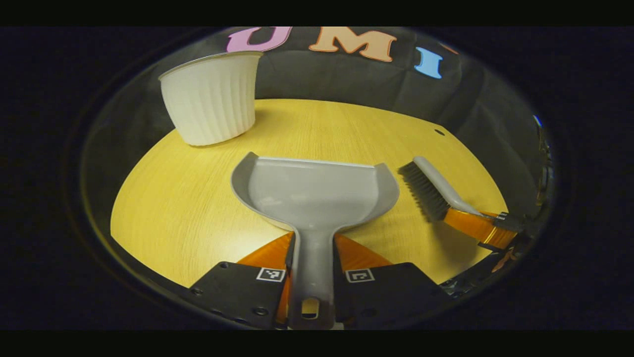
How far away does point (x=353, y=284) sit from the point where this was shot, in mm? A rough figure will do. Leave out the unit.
62

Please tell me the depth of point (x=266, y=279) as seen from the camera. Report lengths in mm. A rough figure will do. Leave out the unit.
64

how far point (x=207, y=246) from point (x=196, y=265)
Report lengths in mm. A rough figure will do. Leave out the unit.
35

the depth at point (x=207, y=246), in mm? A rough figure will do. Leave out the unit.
141

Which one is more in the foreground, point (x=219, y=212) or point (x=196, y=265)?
point (x=196, y=265)

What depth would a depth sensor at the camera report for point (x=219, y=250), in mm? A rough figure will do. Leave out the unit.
141

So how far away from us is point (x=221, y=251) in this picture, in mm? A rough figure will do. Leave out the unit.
141

